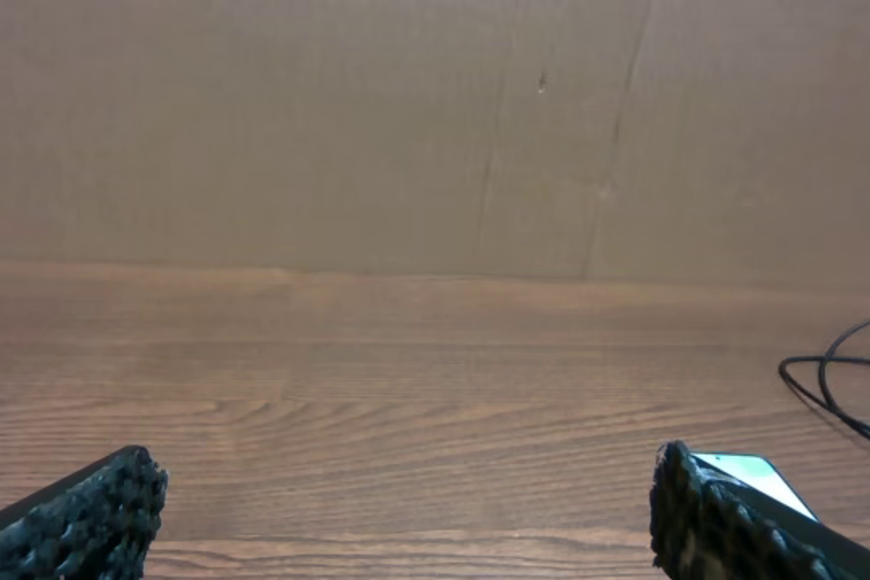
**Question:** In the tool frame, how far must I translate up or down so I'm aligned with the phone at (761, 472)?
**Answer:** You'd move 7.9in down.

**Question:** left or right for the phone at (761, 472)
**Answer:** The phone at (761, 472)? right.

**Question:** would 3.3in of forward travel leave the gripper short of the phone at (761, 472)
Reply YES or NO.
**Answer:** YES.

